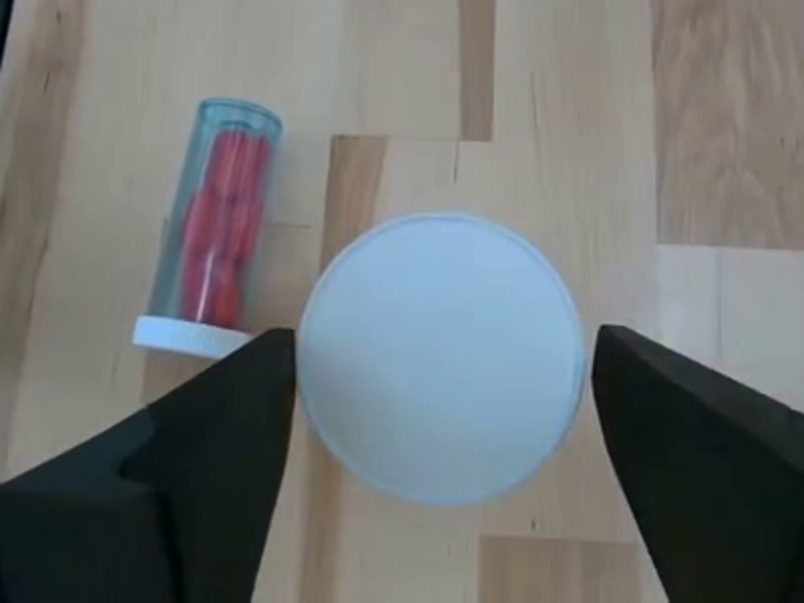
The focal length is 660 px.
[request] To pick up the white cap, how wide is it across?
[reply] 4.3 centimeters.
